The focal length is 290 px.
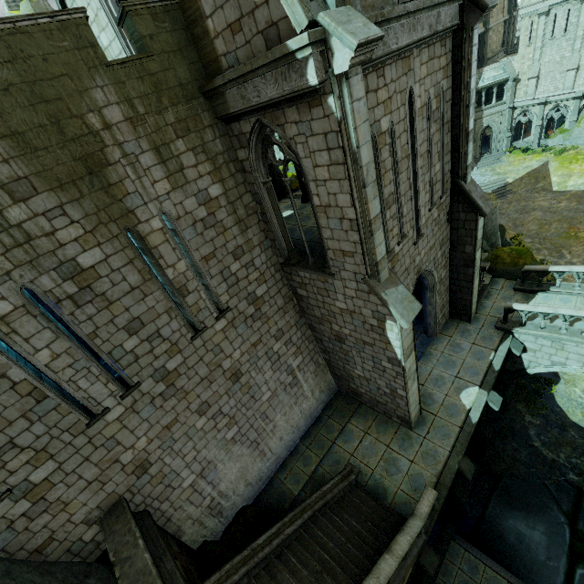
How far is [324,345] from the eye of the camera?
12305 mm

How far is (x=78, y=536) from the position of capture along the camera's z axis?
746 cm

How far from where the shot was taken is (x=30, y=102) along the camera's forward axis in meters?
5.34

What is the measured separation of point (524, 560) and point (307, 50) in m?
19.9

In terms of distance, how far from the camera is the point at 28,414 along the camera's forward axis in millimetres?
6367

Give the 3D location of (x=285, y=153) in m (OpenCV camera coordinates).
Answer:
(-0.18, -3.58, 7.55)

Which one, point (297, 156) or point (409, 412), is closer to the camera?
point (297, 156)

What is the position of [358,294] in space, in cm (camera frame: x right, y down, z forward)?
(198, 7, 873)

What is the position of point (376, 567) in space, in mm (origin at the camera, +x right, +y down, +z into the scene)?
(2016, 6570, 6973)

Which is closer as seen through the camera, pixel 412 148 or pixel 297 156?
pixel 297 156

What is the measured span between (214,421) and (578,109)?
50.1m

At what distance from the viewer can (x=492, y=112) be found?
3775 cm

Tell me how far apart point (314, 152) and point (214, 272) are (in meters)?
4.41

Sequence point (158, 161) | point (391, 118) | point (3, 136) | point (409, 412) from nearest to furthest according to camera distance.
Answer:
point (3, 136) < point (158, 161) < point (391, 118) < point (409, 412)

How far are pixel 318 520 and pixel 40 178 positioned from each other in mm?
11450

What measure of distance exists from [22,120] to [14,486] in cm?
764

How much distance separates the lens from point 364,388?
12.3m

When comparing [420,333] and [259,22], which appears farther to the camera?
[420,333]

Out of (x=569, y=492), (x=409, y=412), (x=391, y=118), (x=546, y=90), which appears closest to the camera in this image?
(x=391, y=118)

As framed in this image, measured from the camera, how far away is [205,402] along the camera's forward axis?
9406 mm

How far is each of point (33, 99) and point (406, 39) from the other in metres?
8.08

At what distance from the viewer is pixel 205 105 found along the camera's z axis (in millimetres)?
7543

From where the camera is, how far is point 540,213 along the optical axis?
29.6 metres
